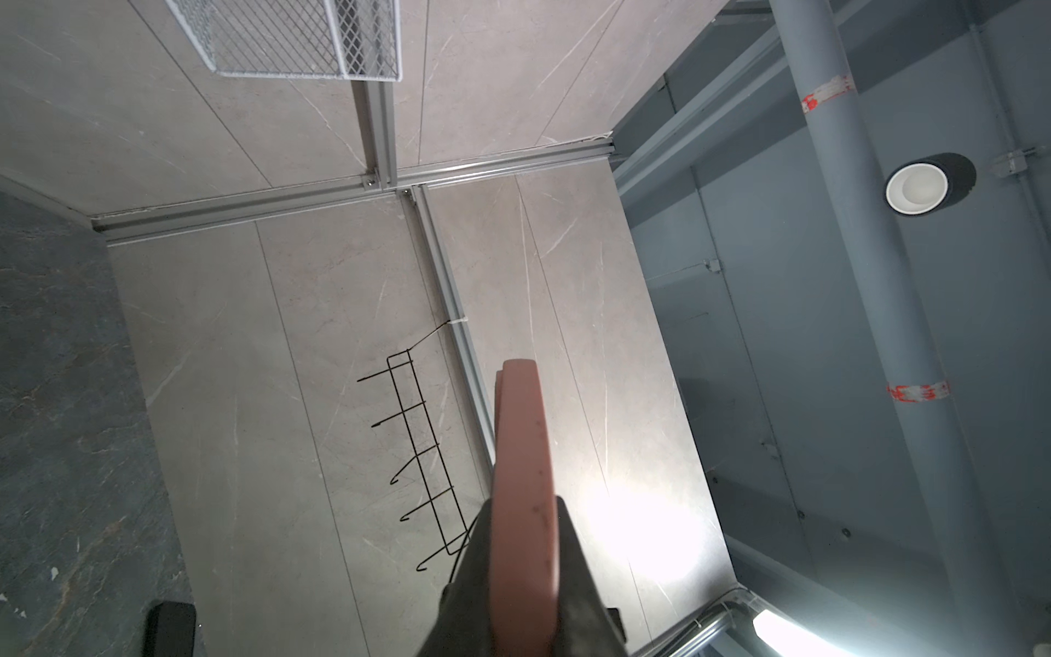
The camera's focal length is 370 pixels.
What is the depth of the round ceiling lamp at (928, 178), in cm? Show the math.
Real size ≈ 16.3 cm
Opposite edges: (922, 159), (939, 209)
Size in pixels = √((939 - 922)² + (209 - 159)²) = 53 px
Depth = focal length × real size / size in pixels = 370 × 16.3 / 53 = 113.8 cm
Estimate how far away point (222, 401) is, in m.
0.613
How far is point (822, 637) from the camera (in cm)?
68.8
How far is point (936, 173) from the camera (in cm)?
117.7
